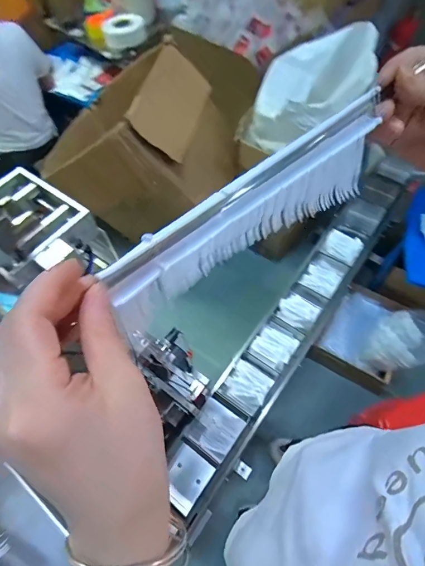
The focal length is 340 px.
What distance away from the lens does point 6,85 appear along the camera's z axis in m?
1.37

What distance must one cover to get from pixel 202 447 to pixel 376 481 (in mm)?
840

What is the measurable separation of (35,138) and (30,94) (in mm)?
177

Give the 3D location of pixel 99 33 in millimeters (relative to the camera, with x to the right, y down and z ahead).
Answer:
(-530, -1172, 1600)

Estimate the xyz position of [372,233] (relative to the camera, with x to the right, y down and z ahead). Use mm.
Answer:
(649, -202, 1379)

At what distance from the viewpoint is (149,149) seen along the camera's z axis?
1.11m

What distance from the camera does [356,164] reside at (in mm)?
261

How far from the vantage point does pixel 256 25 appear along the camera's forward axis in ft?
4.88

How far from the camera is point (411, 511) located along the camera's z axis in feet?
0.73

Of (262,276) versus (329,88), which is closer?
(329,88)

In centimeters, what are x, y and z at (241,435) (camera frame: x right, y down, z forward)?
(8.7, 45.3, 101.3)

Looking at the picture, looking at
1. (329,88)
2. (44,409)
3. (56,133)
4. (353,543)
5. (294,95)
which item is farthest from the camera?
(56,133)

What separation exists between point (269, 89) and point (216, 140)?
0.755 feet

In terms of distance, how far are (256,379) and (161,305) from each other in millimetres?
720

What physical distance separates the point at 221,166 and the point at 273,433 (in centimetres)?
99.2

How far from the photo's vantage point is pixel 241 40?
146.8cm

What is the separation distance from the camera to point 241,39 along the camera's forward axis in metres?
1.47

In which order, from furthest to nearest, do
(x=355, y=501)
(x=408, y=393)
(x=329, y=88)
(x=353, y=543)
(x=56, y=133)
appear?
(x=56, y=133) > (x=408, y=393) > (x=329, y=88) > (x=355, y=501) > (x=353, y=543)

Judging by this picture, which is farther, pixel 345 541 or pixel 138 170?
pixel 138 170

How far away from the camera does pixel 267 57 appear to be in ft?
4.77

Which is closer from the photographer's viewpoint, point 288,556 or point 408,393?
point 288,556

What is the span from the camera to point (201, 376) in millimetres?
1235

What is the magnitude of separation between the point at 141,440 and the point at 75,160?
1.50m
